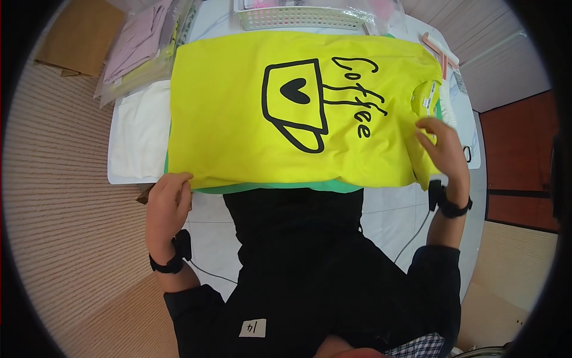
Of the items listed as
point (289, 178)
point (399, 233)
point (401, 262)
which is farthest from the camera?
point (399, 233)

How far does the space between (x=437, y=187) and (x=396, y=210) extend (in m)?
0.965

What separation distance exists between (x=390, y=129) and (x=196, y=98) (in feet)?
1.291

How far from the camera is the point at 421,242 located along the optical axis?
327mm

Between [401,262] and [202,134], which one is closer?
[202,134]

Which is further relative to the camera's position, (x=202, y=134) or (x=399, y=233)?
(x=399, y=233)

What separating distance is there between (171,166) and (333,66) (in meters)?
0.397

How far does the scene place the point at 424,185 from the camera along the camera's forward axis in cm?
33.9

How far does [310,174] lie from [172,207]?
0.228 metres

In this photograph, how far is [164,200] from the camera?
0.734ft

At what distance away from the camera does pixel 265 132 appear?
12.98 inches

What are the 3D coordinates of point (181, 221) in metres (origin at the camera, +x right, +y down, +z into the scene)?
(-0.163, 0.070, 0.252)

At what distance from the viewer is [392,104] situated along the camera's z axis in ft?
1.089

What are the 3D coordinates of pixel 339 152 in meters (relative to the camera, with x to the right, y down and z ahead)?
(0.098, -0.044, 0.317)

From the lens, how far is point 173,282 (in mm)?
253

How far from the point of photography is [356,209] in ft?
1.702

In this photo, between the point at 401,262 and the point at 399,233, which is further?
the point at 399,233

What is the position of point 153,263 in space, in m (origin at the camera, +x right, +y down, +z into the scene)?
(-0.222, 0.147, 0.227)

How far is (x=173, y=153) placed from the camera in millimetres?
320

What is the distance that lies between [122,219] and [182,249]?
2.518ft

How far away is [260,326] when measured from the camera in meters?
0.176

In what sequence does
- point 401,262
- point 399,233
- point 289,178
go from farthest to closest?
point 399,233 → point 401,262 → point 289,178

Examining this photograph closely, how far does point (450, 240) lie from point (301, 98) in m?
0.418
